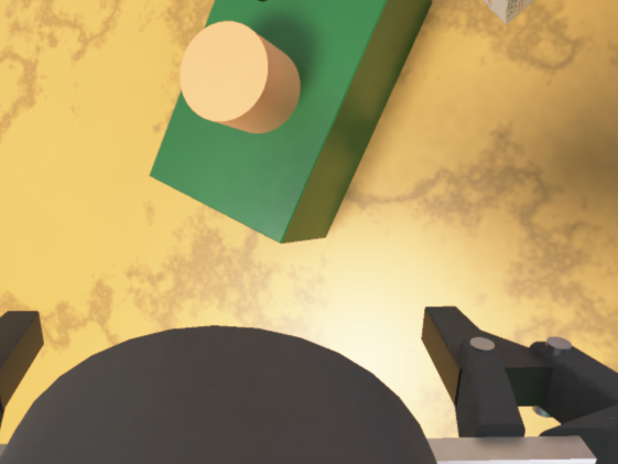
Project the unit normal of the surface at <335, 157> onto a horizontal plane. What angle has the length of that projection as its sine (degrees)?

90

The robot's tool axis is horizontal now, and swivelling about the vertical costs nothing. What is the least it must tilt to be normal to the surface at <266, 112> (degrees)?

0

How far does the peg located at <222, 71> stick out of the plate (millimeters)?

32

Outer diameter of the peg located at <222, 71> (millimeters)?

33

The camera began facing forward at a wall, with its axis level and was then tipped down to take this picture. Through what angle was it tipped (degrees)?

72

